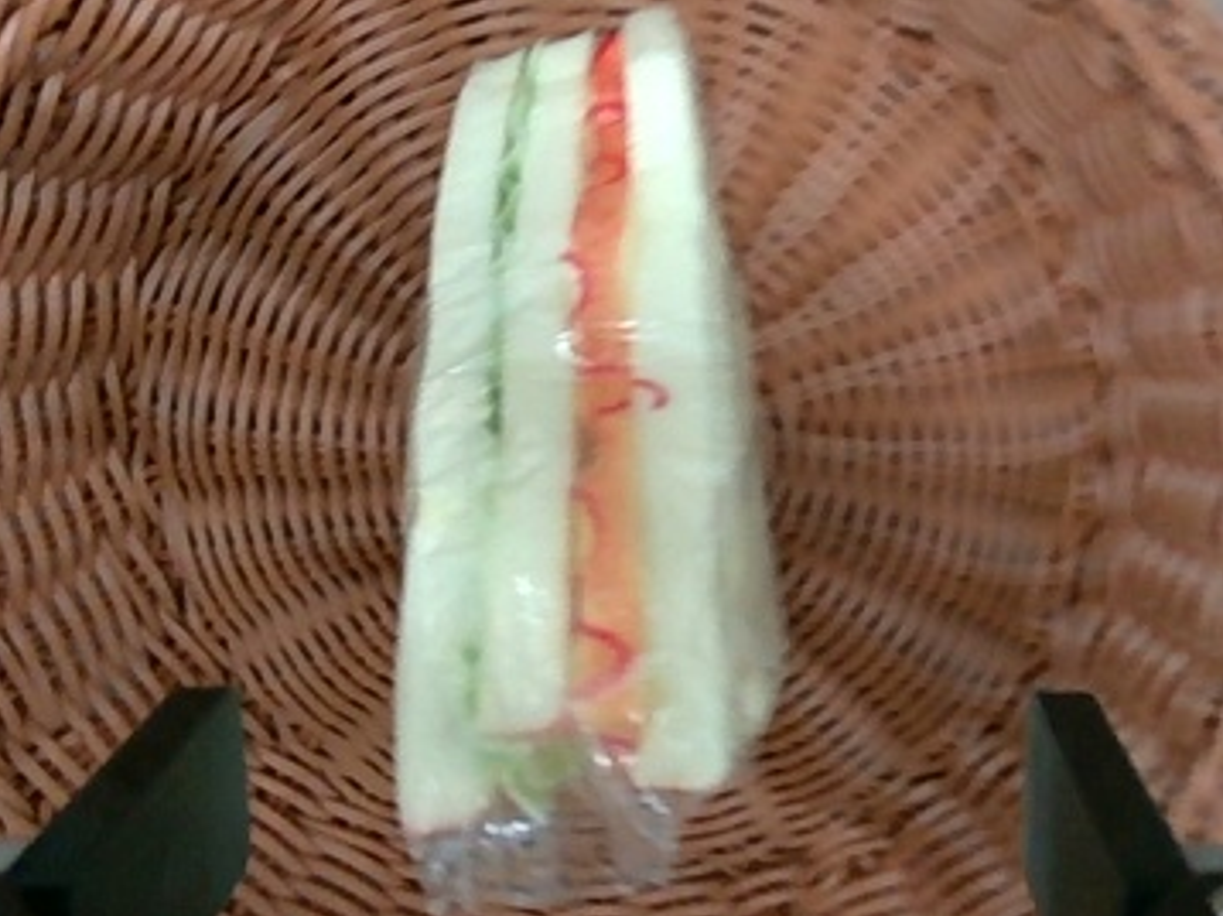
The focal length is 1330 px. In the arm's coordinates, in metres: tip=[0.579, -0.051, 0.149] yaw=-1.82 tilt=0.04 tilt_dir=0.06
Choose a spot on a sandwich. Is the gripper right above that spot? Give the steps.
Sandwich: at (592, 442)
Where the gripper would land: (662, 619)
Error right in the image ~ -0.011 m
Error up in the image ~ 0.023 m
Image right, in the arm's axes = (cos(yaw), sin(yaw)) = (cos(-1.82), sin(-1.82)) = (-0.247, -0.969)
Image up, in the arm's axes = (-sin(yaw), cos(yaw)) = (0.969, -0.247)
Move = error right * image right + error up * image up = -0.011 * (-0.247, -0.969) + 0.023 * (0.969, -0.247) = (0.025, 0.005) m
Goal = tip + move = (0.579, -0.051) + (0.025, 0.005) = (0.604, -0.046) m
Distance to move = sqrt(0.025**2 + 0.005**2) = 0.025 m
Lined up (within 0.02 m)? 0.025 >= 0.02, so no
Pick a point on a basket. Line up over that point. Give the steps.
Basket: at (22, 135)
Where the gripper would land: (662, 619)
Error right in the image ~ -0.129 m
Error up in the image ~ 0.071 m
Image right, in the arm's axes = (cos(yaw), sin(yaw)) = (cos(-1.82), sin(-1.82)) = (-0.247, -0.969)
Image up, in the arm's axes = (-sin(yaw), cos(yaw)) = (0.969, -0.247)
Move = error right * image right + error up * image up = -0.129 * (-0.247, -0.969) + 0.071 * (0.969, -0.247) = (0.101, 0.107) m
Goal = tip + move = (0.579, -0.051) + (0.101, 0.107) = (0.680, 0.056) m
Distance to move = sqrt(0.101**2 + 0.107**2) = 0.147 m
Lined up already (within 0.02 m)? 0.147 >= 0.02, so no
